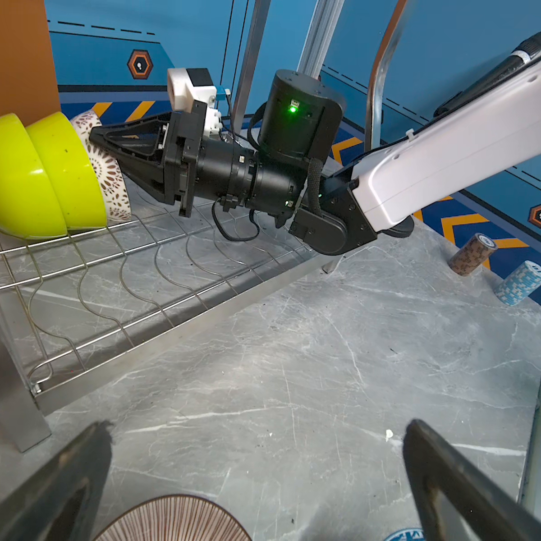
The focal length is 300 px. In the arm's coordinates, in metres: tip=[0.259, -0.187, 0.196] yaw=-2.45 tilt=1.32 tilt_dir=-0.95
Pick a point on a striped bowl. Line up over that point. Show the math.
Striped bowl: at (173, 520)
Where the gripper would land: (199, 525)
Offset right in the picture ≈ -0.016 m
Offset up in the picture ≈ 0.003 m
Picture right, in the arm's axes = (cos(yaw), sin(yaw)) = (cos(-2.45), sin(-2.45)) = (-0.770, -0.638)
Picture up, in the arm's axes = (-sin(yaw), cos(yaw)) = (0.638, -0.770)
Move = offset right × picture right + offset up × picture up = -0.016 × (-0.770, -0.638) + 0.003 × (0.638, -0.770) = (0.014, 0.008) m
New position = tip + move = (0.259, -0.187) + (0.014, 0.008) = (0.273, -0.179) m
Length of the move = √(0.014² + 0.008²) = 0.016 m
Lined up already (within 0.02 m)? 0.016 < 0.02, so yes
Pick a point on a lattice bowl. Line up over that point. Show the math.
Lattice bowl: at (110, 182)
Where the gripper would land: (199, 525)
Offset right in the picture ≈ -0.129 m
Offset up in the picture ≈ 0.233 m
Picture right, in the arm's axes = (cos(yaw), sin(yaw)) = (cos(-2.45), sin(-2.45)) = (-0.770, -0.638)
Picture up, in the arm's axes = (-sin(yaw), cos(yaw)) = (0.638, -0.770)
Move = offset right × picture right + offset up × picture up = -0.129 × (-0.770, -0.638) + 0.233 × (0.638, -0.770) = (0.248, -0.097) m
New position = tip + move = (0.259, -0.187) + (0.248, -0.097) = (0.507, -0.284) m
Length of the move = √(0.248² + (-0.097)²) = 0.266 m
Lined up already (within 0.02 m)? 0.266 ≥ 0.02, so no
